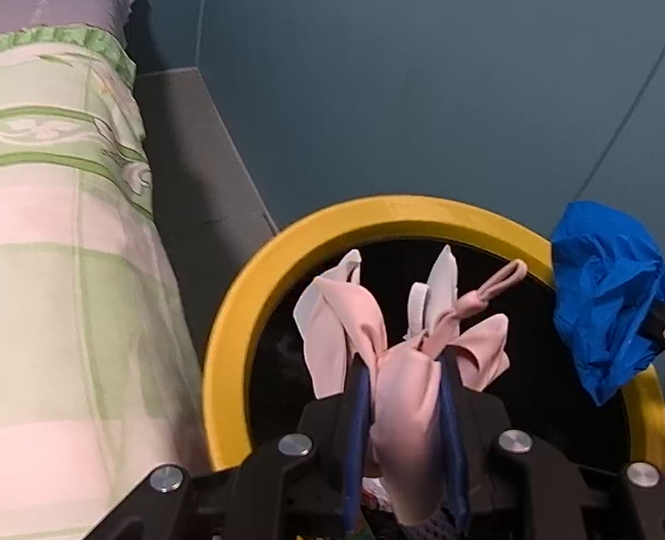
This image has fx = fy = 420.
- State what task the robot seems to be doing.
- The gripper seems to be moving a piece of pink fabric into or out of a round bin.
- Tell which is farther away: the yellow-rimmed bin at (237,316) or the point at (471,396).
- The yellow-rimmed bin at (237,316)
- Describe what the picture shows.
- A black gripper holds a bunched pink cloth over a dark round bin with a yellow rim, with a blue plastic-like item at the right and a green and pink bedcover at the left.
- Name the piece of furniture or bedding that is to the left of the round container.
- A bed with a green and pink cover
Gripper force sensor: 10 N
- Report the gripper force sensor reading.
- 10 N
